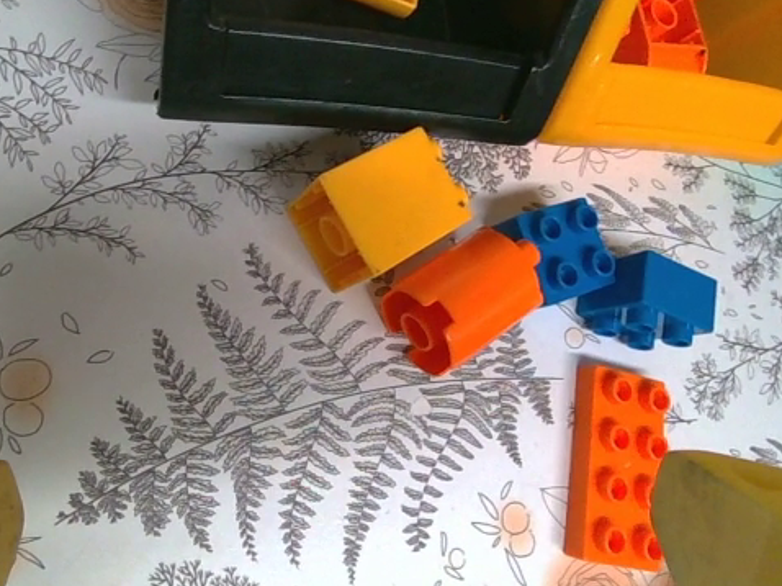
> Which object is farther from the gripper's fingertips in 3D space, the black bin at (350, 71) or the red-orange plate at (615, 464)?
The red-orange plate
> The red-orange round brick at (465, 300) stays put; if you carried the red-orange plate at (615, 464) there, would you move it right or left across the image?
Left
> If the gripper were moved to the right, would it end up farther from the yellow brick at (391, 202)? Return a boolean.
False
